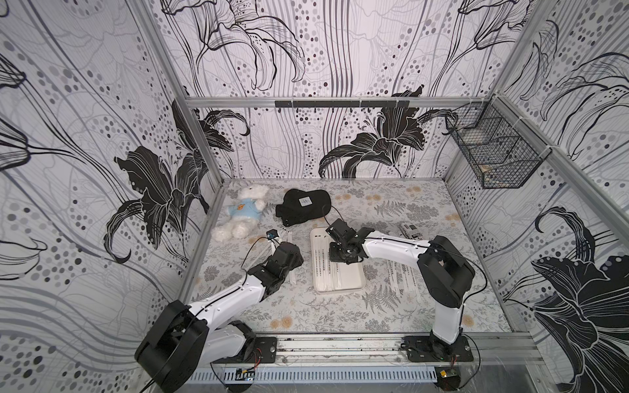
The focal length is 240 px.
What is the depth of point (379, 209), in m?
1.12
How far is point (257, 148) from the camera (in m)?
1.13
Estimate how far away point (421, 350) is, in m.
0.75
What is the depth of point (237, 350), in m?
0.62
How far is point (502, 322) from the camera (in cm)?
80.4
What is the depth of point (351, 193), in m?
1.19
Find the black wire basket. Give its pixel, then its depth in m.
(494, 143), 0.906 m
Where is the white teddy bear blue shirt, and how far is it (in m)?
(243, 219), 1.002 m
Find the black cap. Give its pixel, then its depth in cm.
(297, 206), 108.7 cm
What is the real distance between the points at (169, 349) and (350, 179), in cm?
102.0
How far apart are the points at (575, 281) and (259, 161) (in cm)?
119.9
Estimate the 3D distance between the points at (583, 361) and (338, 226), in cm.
71.9
